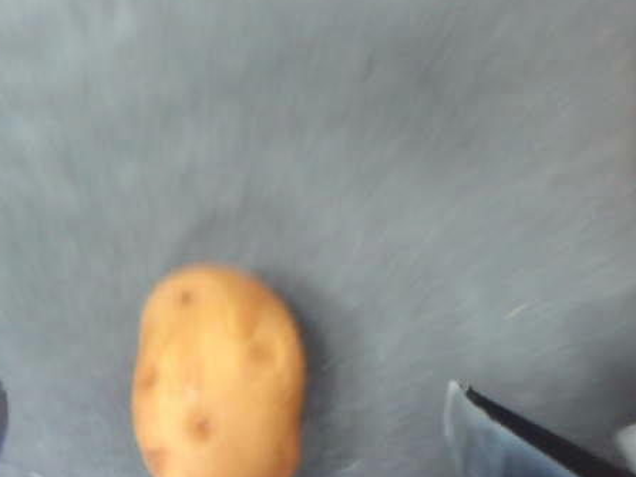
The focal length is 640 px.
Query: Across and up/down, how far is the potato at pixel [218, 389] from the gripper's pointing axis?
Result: Left by 0.7 cm, down by 3.9 cm.
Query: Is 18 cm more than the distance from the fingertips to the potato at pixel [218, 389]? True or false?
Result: True.
